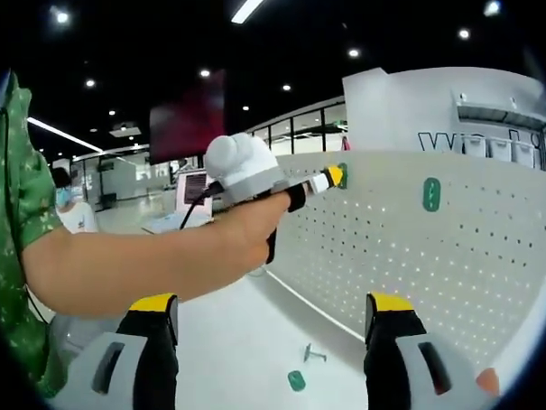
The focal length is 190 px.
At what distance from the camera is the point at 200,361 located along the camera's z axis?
0.847ft

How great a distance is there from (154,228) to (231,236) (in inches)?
31.02

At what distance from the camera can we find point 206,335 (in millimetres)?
334

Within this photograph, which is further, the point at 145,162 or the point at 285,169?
the point at 145,162

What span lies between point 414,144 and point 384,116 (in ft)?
1.77

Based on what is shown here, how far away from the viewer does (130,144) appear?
176.29 inches

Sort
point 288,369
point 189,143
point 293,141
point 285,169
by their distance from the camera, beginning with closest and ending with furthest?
point 288,369 < point 285,169 < point 189,143 < point 293,141

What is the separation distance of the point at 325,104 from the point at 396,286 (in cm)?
413.0

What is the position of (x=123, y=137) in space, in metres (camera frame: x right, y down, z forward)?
(-4.438, -2.028, 4.109)

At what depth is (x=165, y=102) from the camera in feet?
2.57

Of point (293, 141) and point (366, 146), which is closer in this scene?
point (366, 146)

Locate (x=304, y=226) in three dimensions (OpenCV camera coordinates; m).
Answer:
(0.071, 0.048, 0.426)

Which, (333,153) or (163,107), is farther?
(163,107)

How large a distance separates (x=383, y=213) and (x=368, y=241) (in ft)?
0.18

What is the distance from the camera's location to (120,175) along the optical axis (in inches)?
171.85

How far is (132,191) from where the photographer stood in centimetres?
458.7

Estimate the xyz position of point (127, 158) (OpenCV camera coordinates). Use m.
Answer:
(-4.427, -1.446, 4.461)

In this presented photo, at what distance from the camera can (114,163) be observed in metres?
4.23

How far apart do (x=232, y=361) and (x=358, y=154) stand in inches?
17.36

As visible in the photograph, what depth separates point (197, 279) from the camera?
0.15 metres

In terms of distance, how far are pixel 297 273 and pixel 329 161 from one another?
0.970 ft

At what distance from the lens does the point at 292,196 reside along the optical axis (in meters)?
0.21

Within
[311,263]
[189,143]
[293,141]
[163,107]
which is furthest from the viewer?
[293,141]
